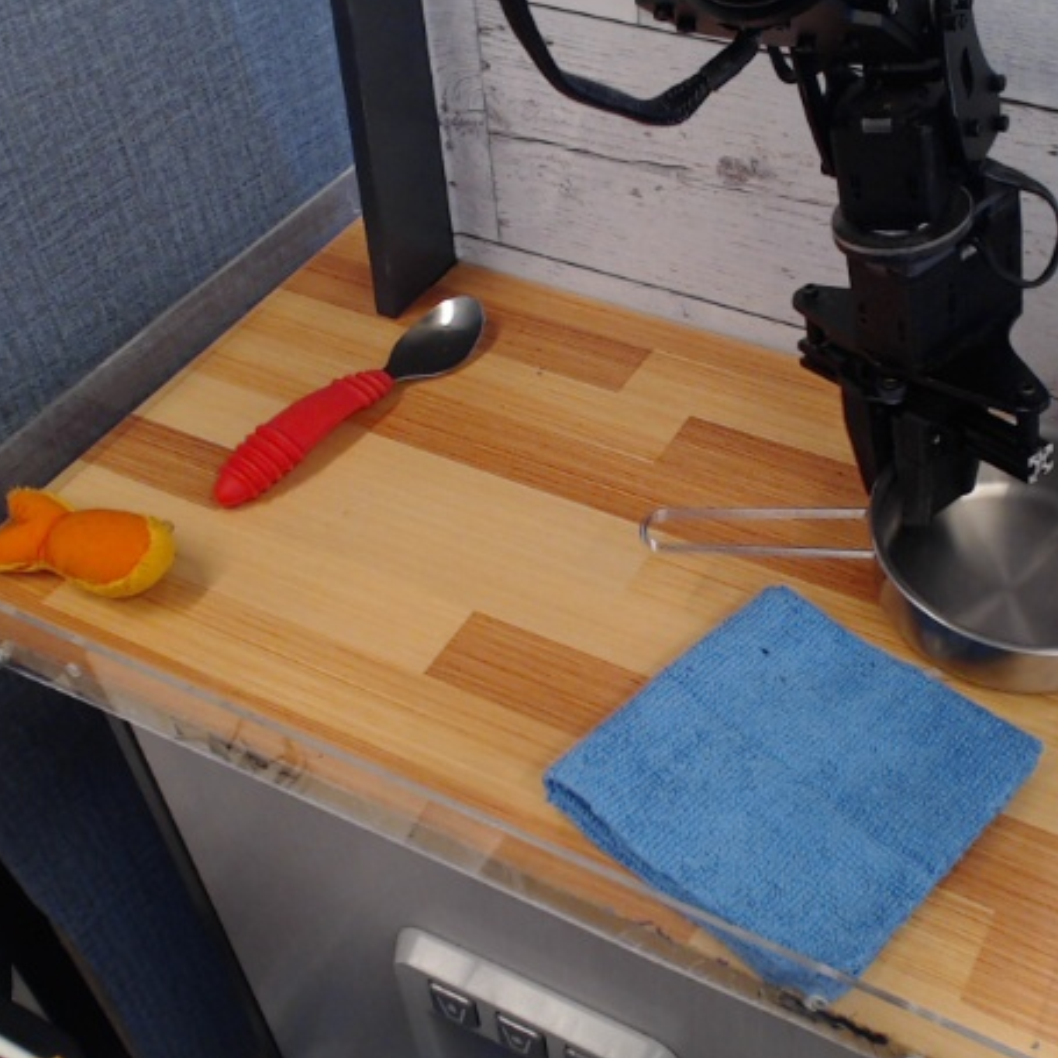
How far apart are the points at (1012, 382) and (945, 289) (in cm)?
3.4
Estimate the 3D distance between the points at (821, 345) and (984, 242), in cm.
7.6
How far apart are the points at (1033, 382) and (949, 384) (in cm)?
2.4
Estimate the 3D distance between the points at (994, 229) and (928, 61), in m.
0.069
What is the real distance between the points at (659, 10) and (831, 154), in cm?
9.2
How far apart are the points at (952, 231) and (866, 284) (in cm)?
3.5
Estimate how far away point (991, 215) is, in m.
0.412
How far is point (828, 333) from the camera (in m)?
0.478
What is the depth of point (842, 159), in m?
0.392
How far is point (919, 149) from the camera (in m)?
0.380
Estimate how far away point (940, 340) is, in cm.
42.4
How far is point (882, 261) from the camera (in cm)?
39.9
